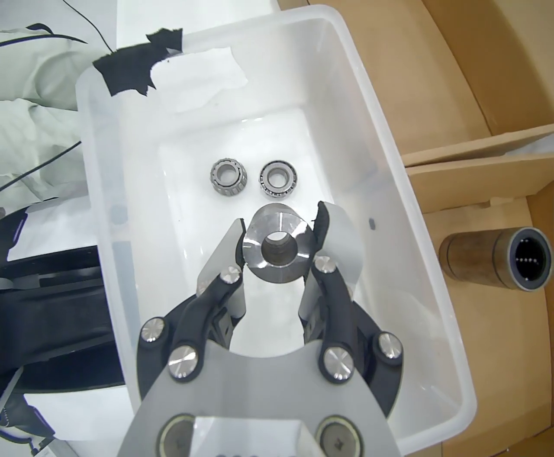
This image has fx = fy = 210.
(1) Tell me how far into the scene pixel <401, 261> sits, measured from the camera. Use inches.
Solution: Estimated at 5 in.
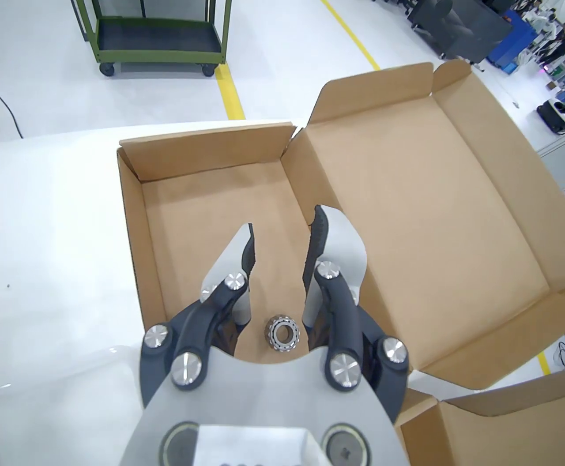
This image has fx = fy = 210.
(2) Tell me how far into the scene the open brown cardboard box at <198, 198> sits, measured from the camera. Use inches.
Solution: Estimated at 11 in.
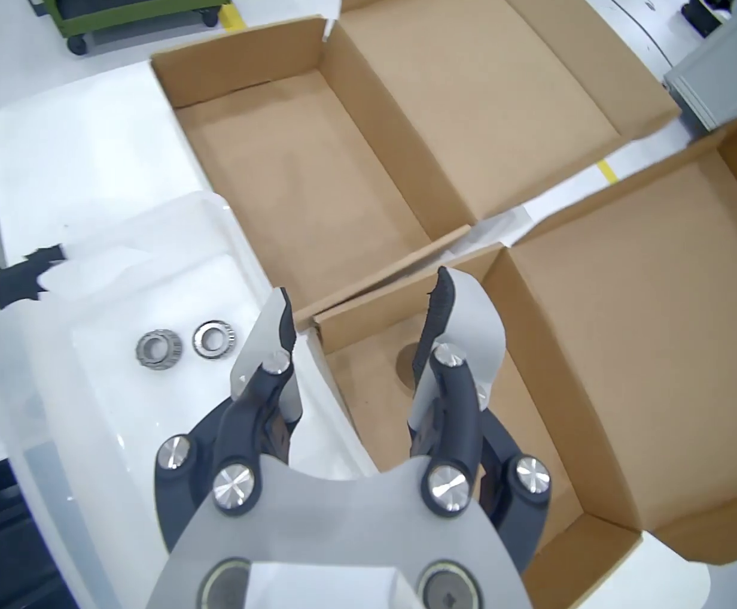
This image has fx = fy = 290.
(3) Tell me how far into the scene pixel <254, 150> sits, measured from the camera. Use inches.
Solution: Estimated at 13 in.
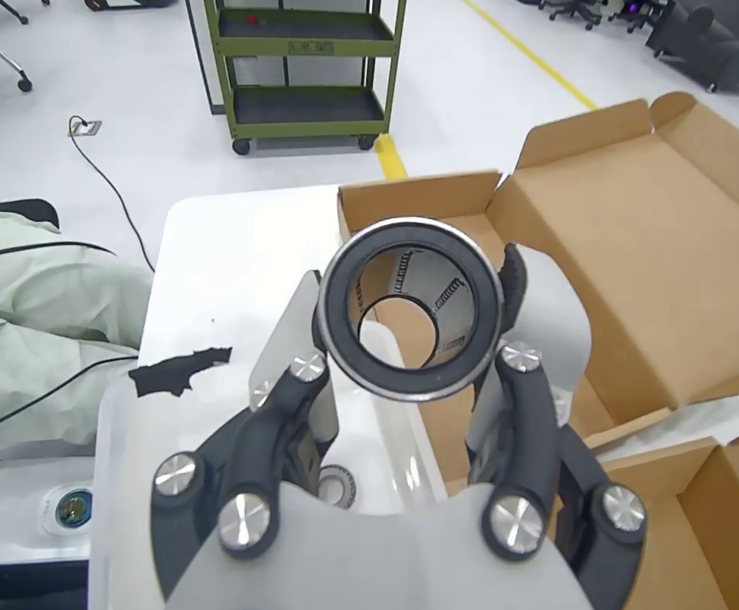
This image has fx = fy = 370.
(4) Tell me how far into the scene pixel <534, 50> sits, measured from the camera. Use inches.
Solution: Estimated at 88 in.
